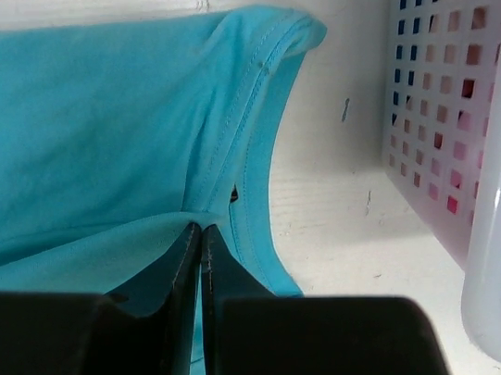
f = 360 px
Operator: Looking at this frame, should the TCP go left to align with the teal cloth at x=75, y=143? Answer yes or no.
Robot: yes
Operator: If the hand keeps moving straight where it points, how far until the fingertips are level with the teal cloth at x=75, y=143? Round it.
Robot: 4 cm
